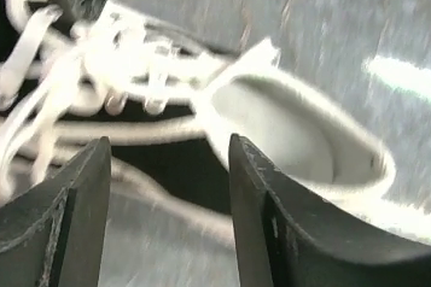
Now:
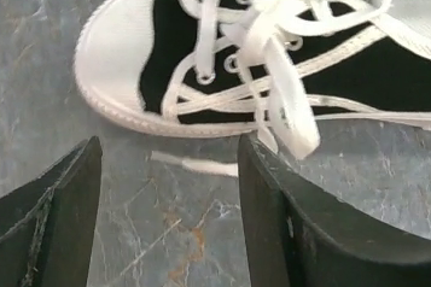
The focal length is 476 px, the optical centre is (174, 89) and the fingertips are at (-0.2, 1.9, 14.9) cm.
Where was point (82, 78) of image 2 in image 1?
out of view
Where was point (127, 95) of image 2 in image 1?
out of view
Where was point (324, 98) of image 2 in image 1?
[122, 166]
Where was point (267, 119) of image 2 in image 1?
[51, 168]
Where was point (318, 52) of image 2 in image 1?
[135, 120]
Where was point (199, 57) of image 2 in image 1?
[5, 73]
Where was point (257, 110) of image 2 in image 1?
[46, 155]
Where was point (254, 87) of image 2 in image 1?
[53, 129]
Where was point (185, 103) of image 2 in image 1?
out of view
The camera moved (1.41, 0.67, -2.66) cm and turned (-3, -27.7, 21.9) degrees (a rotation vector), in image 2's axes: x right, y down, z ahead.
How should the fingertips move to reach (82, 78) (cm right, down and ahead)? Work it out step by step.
Match in image 1: out of view, so can't triangulate
Depth by eye ≈ 25.4 cm
Right of the camera = (x - centre x) × depth / focal length = (82 - 174) × 25.4 / 476 = -4.9 cm
Down from the camera = (y - centre y) × depth / focal length = (78 - 89) × 25.4 / 476 = -0.6 cm
Offset = (right, down, depth) - fingertips = (-4.9, -0.6, 25.4) - (-0.2, 1.9, 14.9) = (-4.7, -2.5, 10.5) cm
Between the fingers? no
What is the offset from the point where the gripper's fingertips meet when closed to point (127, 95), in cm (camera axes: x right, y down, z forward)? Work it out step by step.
Match in image 1: out of view, so can't triangulate
Depth by eye ≈ 24.2 cm
Right of the camera = (x - centre x) × depth / focal length = (127 - 174) × 24.2 / 476 = -2.4 cm
Down from the camera = (y - centre y) × depth / focal length = (95 - 89) × 24.2 / 476 = 0.3 cm
Offset = (right, down, depth) - fingertips = (-2.4, 0.3, 24.2) - (-0.2, 1.9, 14.9) = (-2.2, -1.6, 9.3) cm
Between the fingers? no
